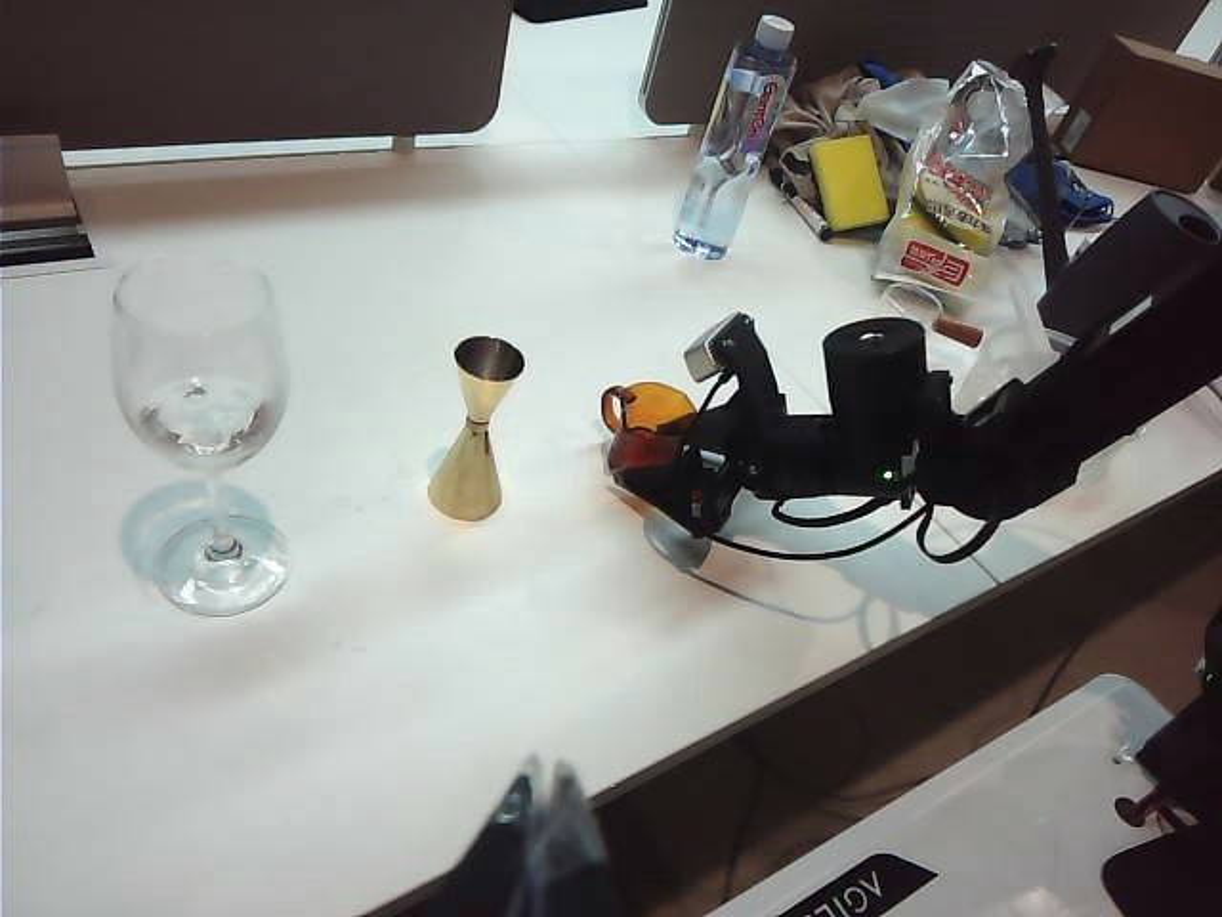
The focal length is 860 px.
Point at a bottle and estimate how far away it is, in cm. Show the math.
Pixel: (760, 65)
Endpoints: (709, 126), (764, 146)
Size in the image = √((764 - 709)² + (146 - 126)²) = 59 px
Physical size ≈ 5.8 cm
Depth = focal length × physical size / size in the image = 860 × 5.8 / 59 = 84.5 cm
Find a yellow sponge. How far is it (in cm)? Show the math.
Pixel: (846, 170)
Endpoints: (837, 138), (860, 226)
Size in the image = √((860 - 837)² + (226 - 138)²) = 91 px
Physical size ≈ 10.6 cm
Depth = focal length × physical size / size in the image = 860 × 10.6 / 91 = 100.2 cm
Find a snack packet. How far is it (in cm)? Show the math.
Pixel: (940, 239)
Endpoints: (926, 284), (995, 68)
Size in the image = √((995 - 926)² + (284 - 68)²) = 227 px
Physical size ≈ 26.7 cm
Depth = focal length × physical size / size in the image = 860 × 26.7 / 227 = 101.2 cm
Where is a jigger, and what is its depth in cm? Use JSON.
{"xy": [464, 488], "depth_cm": 59.2}
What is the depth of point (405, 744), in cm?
48.1
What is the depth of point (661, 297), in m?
0.859
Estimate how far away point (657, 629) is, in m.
0.575
